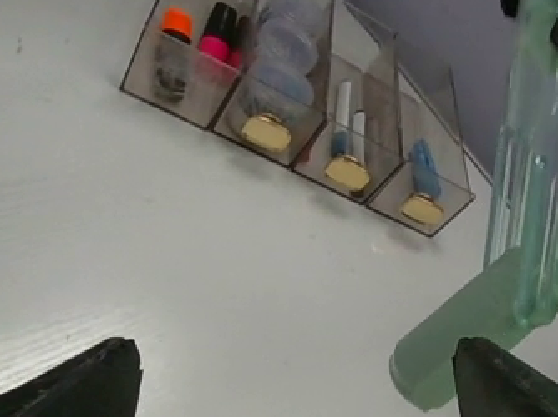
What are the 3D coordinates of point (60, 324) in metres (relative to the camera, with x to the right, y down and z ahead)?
(-0.130, 0.070, 0.393)

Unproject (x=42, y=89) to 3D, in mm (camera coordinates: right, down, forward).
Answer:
(-174, -87, 505)

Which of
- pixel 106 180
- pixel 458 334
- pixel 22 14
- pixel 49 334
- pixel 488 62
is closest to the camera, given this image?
pixel 458 334

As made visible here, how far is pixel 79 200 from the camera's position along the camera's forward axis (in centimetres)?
45.6

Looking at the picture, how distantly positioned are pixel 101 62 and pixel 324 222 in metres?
0.23

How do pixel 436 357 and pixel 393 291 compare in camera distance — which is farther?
pixel 393 291

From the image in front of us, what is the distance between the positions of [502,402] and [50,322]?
13.12 inches

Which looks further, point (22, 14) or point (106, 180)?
point (22, 14)

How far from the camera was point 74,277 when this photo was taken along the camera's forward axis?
417 mm

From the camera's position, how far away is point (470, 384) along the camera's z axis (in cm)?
13.0

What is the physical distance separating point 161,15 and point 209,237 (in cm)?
25.2

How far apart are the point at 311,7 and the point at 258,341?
0.37 metres

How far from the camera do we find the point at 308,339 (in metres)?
0.48

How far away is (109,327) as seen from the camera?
406mm

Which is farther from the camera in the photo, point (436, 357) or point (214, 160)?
point (214, 160)

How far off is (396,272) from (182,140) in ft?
0.71

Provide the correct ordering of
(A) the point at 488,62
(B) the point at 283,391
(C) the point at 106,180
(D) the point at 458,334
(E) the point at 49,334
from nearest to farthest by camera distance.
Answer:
(D) the point at 458,334, (E) the point at 49,334, (B) the point at 283,391, (C) the point at 106,180, (A) the point at 488,62

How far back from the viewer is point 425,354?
0.569ft

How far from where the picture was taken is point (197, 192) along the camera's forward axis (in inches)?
20.36

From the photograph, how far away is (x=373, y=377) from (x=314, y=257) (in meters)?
0.11

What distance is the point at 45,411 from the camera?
101 millimetres

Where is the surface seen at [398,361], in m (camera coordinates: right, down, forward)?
(0.034, 0.043, 0.181)

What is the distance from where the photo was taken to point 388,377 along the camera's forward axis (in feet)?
1.61
